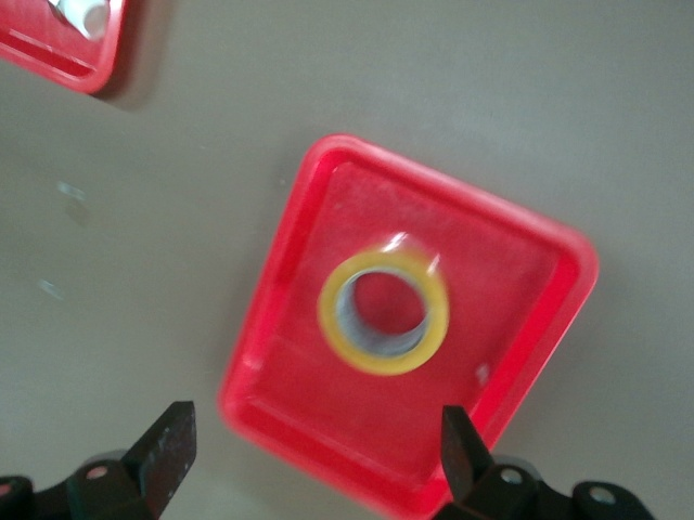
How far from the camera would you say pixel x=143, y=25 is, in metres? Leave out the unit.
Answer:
0.413
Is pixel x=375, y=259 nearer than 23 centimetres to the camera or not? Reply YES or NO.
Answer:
NO.
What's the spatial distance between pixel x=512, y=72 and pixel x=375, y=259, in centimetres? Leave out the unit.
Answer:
19.1
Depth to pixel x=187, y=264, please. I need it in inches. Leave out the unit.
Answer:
18.1
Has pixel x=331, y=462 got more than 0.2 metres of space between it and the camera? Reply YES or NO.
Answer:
YES.
